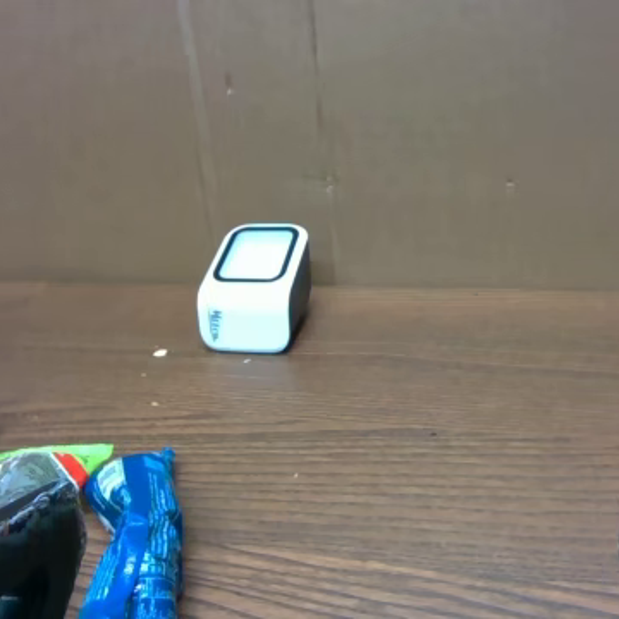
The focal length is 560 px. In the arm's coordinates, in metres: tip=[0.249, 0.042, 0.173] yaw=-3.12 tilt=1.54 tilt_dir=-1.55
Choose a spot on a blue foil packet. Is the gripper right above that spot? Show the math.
Blue foil packet: at (134, 590)
Spot straight below the gripper: below the image
Gap right in the image: about -0.109 m
Gap up in the image: about 0.099 m
Image right, in the arm's axes = (cos(yaw), sin(yaw)) = (cos(-3.12), sin(-3.12)) = (-1.000, -0.022)
Image up, in the arm's axes = (-sin(yaw), cos(yaw)) = (0.022, -1.000)
Move = gap right * image right + gap up * image up = -0.109 * (-1.000, -0.022) + 0.099 * (0.022, -1.000) = (0.111, -0.097) m
New position = tip + move = (0.249, 0.042) + (0.111, -0.097) = (0.360, -0.055) m
Length of the move = sqrt(0.111^2 + (-0.097)^2) = 0.147 m
Lined up (within 0.02 m)? 0.147 >= 0.02, so no
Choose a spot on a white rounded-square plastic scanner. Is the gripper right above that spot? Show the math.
White rounded-square plastic scanner: at (257, 284)
Spot straight below the gripper: below the image
Gap right in the image: about -0.097 m
Gap up in the image: about 0.402 m
Image right, in the arm's axes = (cos(yaw), sin(yaw)) = (cos(-3.12), sin(-3.12)) = (-1.000, -0.022)
Image up, in the arm's axes = (-sin(yaw), cos(yaw)) = (0.022, -1.000)
Move = gap right * image right + gap up * image up = -0.097 * (-1.000, -0.022) + 0.402 * (0.022, -1.000) = (0.106, -0.400) m
New position = tip + move = (0.249, 0.042) + (0.106, -0.400) = (0.355, -0.358) m
Length of the move = sqrt(0.106^2 + (-0.400)^2) = 0.414 m
Lined up (within 0.02 m)? 0.414 >= 0.02, so no
